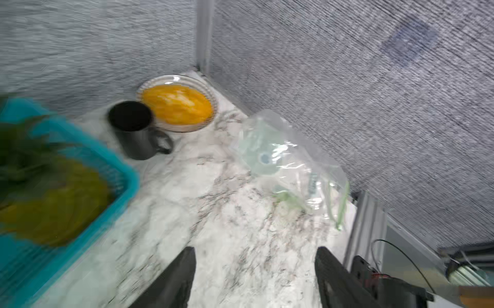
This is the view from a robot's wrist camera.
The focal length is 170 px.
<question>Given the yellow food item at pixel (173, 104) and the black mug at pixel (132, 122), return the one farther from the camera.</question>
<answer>The yellow food item</answer>
